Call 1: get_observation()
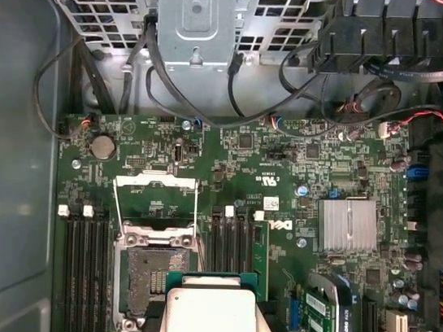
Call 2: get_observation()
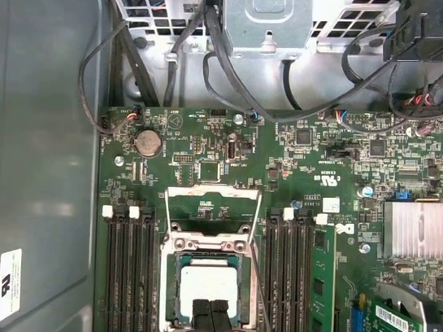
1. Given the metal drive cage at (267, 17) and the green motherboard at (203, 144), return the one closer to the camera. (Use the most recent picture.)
The metal drive cage.
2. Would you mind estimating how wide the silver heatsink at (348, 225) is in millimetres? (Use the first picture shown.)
47 mm.
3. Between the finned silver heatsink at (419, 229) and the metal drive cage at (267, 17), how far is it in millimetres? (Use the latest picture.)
191 mm.
